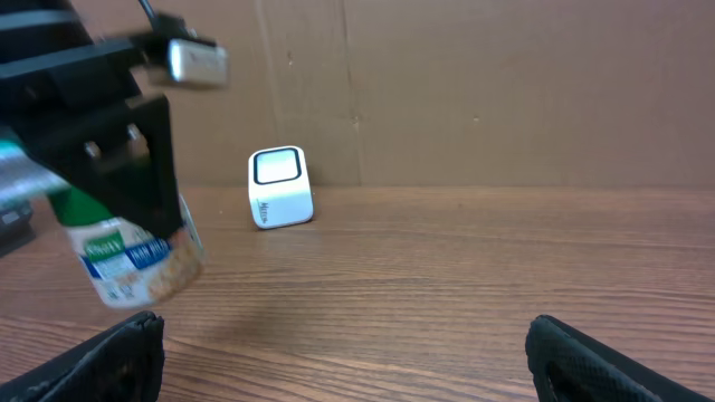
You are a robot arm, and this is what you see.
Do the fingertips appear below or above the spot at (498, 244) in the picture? Below
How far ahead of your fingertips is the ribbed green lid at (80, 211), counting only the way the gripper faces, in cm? 10.2 cm
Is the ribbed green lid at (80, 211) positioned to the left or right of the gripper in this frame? Left
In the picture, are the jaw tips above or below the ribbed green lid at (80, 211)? Below
